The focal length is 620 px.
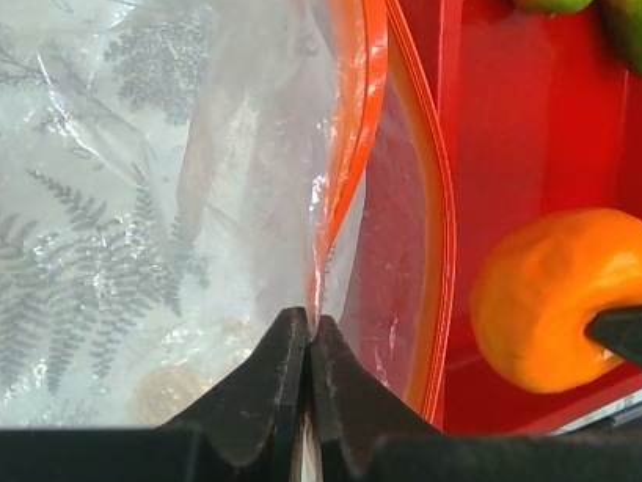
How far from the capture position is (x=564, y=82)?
42.8cm

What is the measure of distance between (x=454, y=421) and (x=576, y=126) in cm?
23.5

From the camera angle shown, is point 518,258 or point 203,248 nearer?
point 518,258

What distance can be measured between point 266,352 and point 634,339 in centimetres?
18.9

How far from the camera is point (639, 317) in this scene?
0.238m

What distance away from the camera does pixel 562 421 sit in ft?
1.224

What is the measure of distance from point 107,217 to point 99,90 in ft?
0.179

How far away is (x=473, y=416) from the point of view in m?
0.356

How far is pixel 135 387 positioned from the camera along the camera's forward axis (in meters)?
0.292

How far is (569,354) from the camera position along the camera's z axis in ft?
0.802

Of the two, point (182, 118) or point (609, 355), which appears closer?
point (609, 355)

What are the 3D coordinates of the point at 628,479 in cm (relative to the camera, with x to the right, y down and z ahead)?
(1.6, 1.2, 3.1)

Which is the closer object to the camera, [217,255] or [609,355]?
[609,355]

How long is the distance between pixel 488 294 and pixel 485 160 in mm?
167

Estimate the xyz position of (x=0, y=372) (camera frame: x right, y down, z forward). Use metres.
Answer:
(-0.136, 0.056, 0.256)

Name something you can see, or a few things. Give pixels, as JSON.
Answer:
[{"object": "orange-red zipper", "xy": [364, 105]}, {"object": "clear zip-top bag", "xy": [138, 168]}]

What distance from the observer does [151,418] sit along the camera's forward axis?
0.300 meters

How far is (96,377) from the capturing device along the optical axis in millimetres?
280
